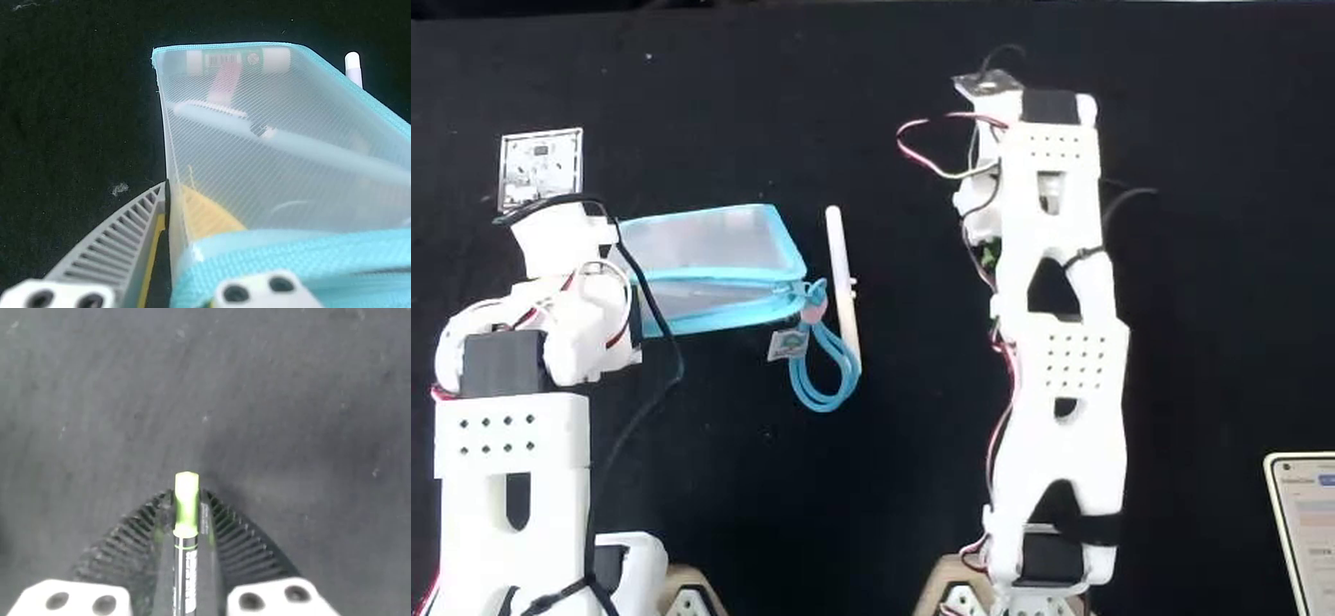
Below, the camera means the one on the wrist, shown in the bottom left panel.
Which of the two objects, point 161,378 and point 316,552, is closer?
point 161,378

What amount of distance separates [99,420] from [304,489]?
0.099 metres

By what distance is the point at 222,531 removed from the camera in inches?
4.11

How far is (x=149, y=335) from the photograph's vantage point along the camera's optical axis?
0.108 metres

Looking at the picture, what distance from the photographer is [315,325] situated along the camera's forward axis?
0.331 ft

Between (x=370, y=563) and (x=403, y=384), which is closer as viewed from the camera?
(x=403, y=384)

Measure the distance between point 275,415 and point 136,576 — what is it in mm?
79

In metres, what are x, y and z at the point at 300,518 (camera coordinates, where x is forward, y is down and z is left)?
(0.147, 0.030, -0.050)

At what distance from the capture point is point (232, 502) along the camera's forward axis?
0.475 ft

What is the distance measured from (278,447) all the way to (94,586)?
88mm

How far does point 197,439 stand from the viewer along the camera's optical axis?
129 millimetres

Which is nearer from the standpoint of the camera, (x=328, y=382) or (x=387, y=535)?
(x=328, y=382)

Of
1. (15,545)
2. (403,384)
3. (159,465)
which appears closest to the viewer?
(403,384)

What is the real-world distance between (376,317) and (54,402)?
12.6 centimetres

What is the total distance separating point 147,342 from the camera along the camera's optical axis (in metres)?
0.109

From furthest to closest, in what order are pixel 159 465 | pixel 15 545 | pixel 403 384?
1. pixel 15 545
2. pixel 159 465
3. pixel 403 384

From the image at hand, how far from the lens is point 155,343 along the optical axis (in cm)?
10.9

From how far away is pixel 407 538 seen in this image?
14.9 centimetres

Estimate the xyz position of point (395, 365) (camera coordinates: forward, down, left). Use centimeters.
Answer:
(10.5, -3.3, -7.0)

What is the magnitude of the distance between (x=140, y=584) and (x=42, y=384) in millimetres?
91

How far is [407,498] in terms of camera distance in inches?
5.39

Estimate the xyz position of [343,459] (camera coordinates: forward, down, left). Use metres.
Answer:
(0.129, 0.000, -0.063)

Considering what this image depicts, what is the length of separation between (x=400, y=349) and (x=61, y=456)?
146mm
